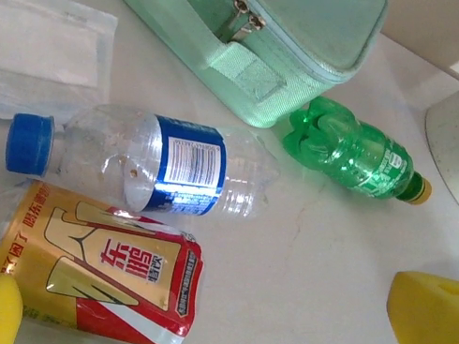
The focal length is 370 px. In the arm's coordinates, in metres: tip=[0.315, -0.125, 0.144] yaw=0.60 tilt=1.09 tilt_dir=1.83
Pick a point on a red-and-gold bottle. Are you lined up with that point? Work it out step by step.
Red-and-gold bottle: pixel (97, 274)
Going straight down, the gripper lands at: (99, 323)
Error right in the image: about -0.005 m
Error up in the image: about 0.017 m
Image right, in the arm's axes = (cos(yaw), sin(yaw)) = (cos(0.60), sin(0.60)) = (0.825, 0.565)
Image up, in the arm's axes = (-sin(yaw), cos(yaw)) = (-0.565, 0.825)
Move = error right * image right + error up * image up = -0.005 * (0.825, 0.565) + 0.017 * (-0.565, 0.825) = (-0.014, 0.011) m
New position = tip + move = (0.315, -0.125) + (-0.014, 0.011) = (0.301, -0.114) m
Length of the move = sqrt((-0.014)^2 + 0.011^2) = 0.018 m
Lined up (within 0.02 m)? 0.018 < 0.02, so yes
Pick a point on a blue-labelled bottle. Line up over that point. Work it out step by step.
Blue-labelled bottle: pixel (150, 166)
Going straight down, the gripper lands at: (99, 323)
Error right in the image: about 0.015 m
Error up in the image: about 0.075 m
Image right, in the arm's axes = (cos(yaw), sin(yaw)) = (cos(0.60), sin(0.60)) = (0.825, 0.565)
Image up, in the arm's axes = (-sin(yaw), cos(yaw)) = (-0.565, 0.825)
Move = error right * image right + error up * image up = 0.015 * (0.825, 0.565) + 0.075 * (-0.565, 0.825) = (-0.030, 0.070) m
New position = tip + move = (0.315, -0.125) + (-0.030, 0.070) = (0.285, -0.055) m
Length of the move = sqrt((-0.030)^2 + 0.070^2) = 0.076 m
Lined up to begin with (within 0.02 m)? 0.076 >= 0.02, so no
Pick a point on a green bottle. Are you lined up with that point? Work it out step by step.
Green bottle: pixel (357, 156)
Going straight down, the gripper lands at: (99, 323)
Error right in the image: about 0.199 m
Error up in the image: about 0.137 m
Image right, in the arm's axes = (cos(yaw), sin(yaw)) = (cos(0.60), sin(0.60)) = (0.825, 0.565)
Image up, in the arm's axes = (-sin(yaw), cos(yaw)) = (-0.565, 0.825)
Move = error right * image right + error up * image up = 0.199 * (0.825, 0.565) + 0.137 * (-0.565, 0.825) = (0.087, 0.225) m
New position = tip + move = (0.315, -0.125) + (0.087, 0.225) = (0.402, 0.100) m
Length of the move = sqrt(0.087^2 + 0.225^2) = 0.241 m
Lined up (within 0.02 m)? 0.241 >= 0.02, so no
